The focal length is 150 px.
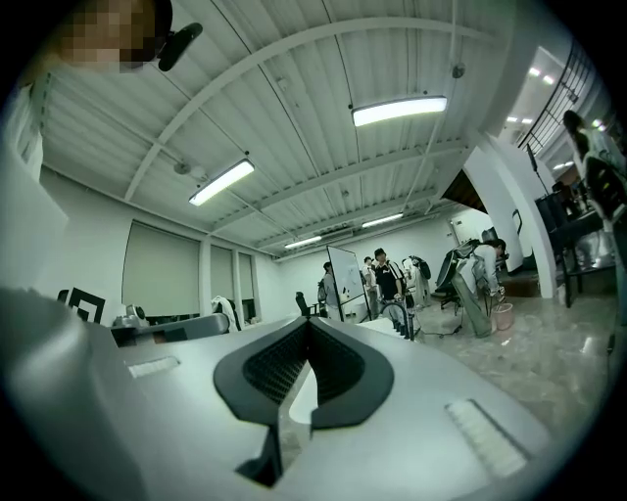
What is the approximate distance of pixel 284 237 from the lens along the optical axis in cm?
419.0

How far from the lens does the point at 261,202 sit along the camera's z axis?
8.553 ft

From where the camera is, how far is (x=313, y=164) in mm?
2088

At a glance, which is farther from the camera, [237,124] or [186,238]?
[186,238]

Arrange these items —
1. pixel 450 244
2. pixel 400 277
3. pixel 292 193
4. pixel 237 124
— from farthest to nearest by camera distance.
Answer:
pixel 450 244 > pixel 292 193 > pixel 400 277 > pixel 237 124

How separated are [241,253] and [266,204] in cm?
235.3

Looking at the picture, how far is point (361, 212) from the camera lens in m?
3.638

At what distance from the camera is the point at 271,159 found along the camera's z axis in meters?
1.848

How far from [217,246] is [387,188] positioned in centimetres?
431.5

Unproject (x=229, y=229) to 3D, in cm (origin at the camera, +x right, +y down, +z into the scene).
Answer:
(-202.3, -40.6, 336.6)

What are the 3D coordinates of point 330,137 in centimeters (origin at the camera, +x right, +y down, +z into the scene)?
(24.2, -140.7, 166.2)

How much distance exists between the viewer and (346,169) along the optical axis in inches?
85.73

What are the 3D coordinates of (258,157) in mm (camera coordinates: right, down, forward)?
(-718, -1189, 1743)

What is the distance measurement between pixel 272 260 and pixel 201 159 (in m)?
3.905

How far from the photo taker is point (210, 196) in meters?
1.743

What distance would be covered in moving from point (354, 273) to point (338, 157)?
195.6 centimetres

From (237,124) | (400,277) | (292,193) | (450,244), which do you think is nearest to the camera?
(237,124)

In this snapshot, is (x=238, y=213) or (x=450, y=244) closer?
(x=238, y=213)

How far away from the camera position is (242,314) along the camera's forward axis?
3.384 metres

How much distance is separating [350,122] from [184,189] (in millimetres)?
2577

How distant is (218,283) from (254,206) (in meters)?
2.131

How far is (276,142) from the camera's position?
5.261ft

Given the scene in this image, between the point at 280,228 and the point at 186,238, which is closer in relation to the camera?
the point at 186,238
